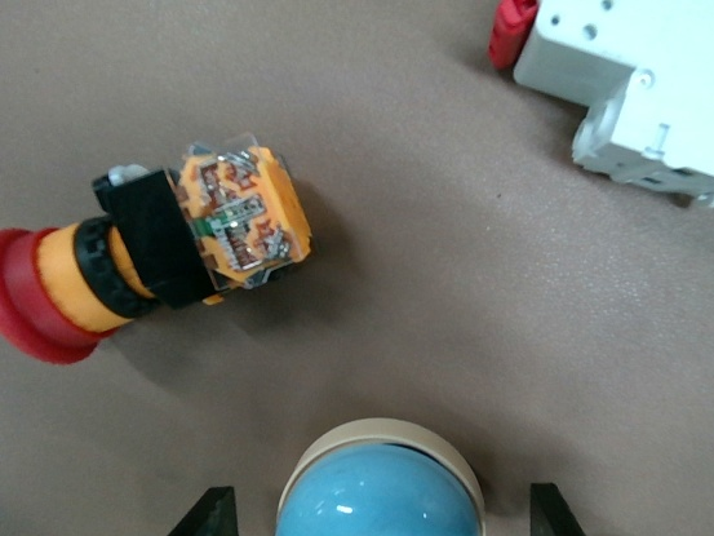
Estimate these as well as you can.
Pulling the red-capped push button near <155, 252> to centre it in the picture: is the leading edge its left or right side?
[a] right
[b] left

a

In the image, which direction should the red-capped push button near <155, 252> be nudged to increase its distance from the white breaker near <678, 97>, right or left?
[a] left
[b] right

a

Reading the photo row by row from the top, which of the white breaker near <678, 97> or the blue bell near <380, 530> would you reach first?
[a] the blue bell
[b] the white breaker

b

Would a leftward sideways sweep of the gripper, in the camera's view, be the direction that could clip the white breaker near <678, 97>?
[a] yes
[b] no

b

